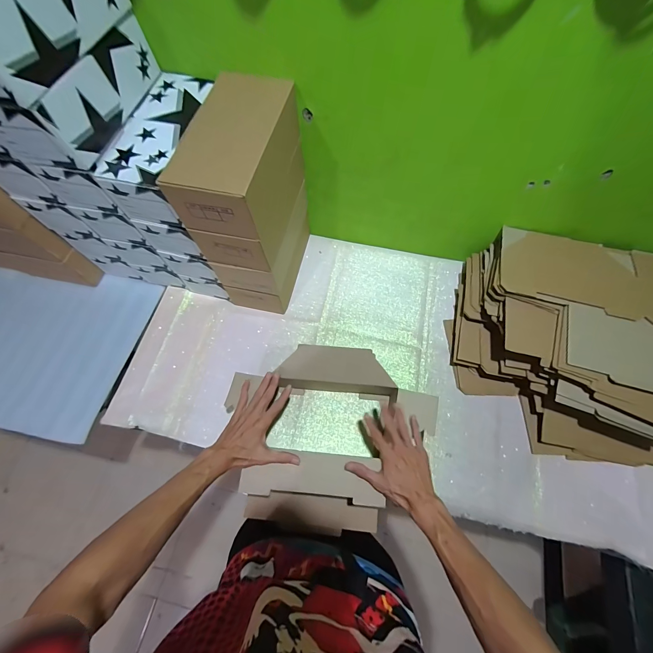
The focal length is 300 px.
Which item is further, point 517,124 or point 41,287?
point 41,287

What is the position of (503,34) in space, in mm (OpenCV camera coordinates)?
(245, -404, 419)

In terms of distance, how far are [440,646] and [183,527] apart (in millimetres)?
1115

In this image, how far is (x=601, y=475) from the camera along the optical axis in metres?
0.63

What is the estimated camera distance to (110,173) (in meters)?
0.48

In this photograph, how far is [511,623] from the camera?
1.115 ft

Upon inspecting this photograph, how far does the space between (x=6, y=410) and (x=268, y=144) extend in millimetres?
820

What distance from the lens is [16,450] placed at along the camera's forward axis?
1.43 metres

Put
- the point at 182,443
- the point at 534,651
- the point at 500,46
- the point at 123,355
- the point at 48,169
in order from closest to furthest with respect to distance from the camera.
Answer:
the point at 534,651
the point at 500,46
the point at 48,169
the point at 182,443
the point at 123,355

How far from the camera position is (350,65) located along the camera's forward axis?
486 millimetres

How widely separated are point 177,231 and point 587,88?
27.28 inches

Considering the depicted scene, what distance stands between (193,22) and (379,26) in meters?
0.30

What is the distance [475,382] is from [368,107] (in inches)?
24.25

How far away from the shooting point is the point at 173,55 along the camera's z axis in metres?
0.55

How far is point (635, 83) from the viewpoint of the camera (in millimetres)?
430

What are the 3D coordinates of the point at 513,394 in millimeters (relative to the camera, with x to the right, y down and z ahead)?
(434, 157, 703)

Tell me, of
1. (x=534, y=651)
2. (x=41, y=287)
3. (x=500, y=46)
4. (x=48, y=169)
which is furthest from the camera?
(x=41, y=287)

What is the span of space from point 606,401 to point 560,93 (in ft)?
1.72

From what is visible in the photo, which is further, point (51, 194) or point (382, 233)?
point (382, 233)

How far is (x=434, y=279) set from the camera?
84.0 centimetres

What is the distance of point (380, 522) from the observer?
1.26 meters

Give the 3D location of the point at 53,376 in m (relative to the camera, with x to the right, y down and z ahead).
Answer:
(-0.661, 0.121, 0.733)

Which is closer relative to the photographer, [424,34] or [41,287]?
[424,34]
